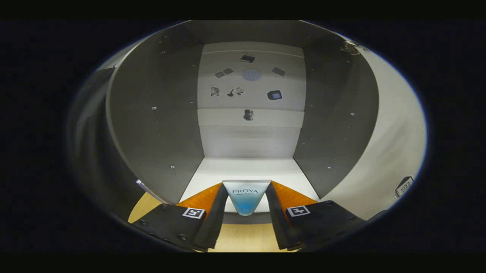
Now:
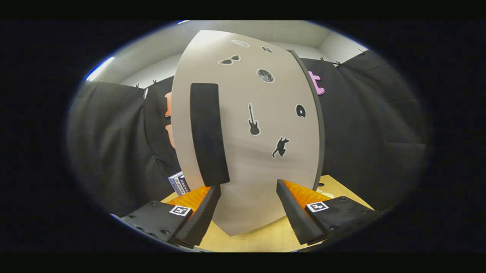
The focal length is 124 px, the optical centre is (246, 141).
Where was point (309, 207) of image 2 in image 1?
on the gripper
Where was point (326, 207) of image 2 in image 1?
on the gripper
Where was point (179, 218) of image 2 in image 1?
on the gripper
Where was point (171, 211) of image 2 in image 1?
on the gripper
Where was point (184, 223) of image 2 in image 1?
on the gripper
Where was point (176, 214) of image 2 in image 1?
on the gripper
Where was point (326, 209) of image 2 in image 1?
on the gripper
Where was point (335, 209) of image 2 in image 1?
on the gripper
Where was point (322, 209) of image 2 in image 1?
on the gripper
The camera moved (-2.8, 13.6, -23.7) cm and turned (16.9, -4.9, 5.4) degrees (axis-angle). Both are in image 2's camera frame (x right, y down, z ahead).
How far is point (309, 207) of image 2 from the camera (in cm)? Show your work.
Same point in image 1: it moves with the camera, so can't triangulate
Depth by eye ≈ 7.4 cm
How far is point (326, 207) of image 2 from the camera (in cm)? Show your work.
Same point in image 1: it moves with the camera, so can't triangulate
Depth by eye ≈ 6.7 cm
